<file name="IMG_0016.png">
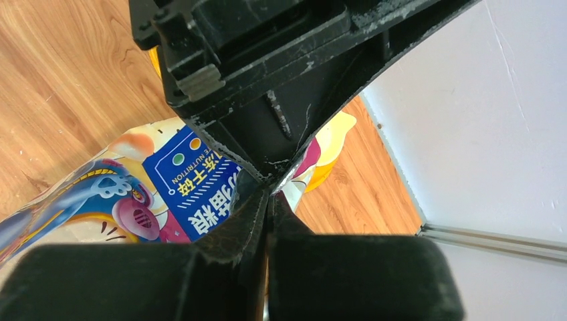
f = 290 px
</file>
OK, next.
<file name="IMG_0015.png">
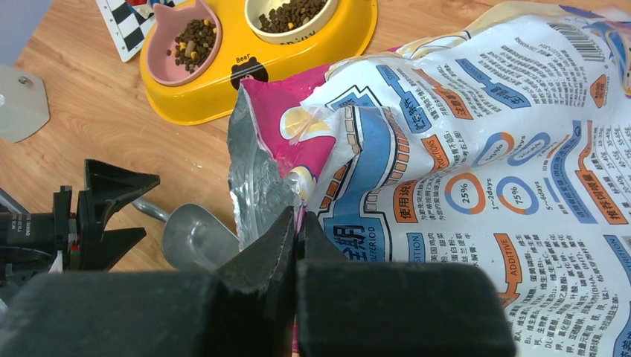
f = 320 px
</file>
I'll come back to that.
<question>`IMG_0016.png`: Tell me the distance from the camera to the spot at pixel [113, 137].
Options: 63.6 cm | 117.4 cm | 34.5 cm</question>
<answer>34.5 cm</answer>
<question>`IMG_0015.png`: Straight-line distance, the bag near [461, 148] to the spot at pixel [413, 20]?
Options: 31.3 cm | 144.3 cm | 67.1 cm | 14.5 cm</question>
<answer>31.3 cm</answer>
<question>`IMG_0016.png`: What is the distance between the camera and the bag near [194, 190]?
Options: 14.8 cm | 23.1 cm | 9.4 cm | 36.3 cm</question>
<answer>23.1 cm</answer>
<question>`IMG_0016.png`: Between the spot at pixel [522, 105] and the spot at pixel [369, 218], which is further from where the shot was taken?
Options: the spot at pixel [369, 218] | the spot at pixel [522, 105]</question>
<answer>the spot at pixel [369, 218]</answer>
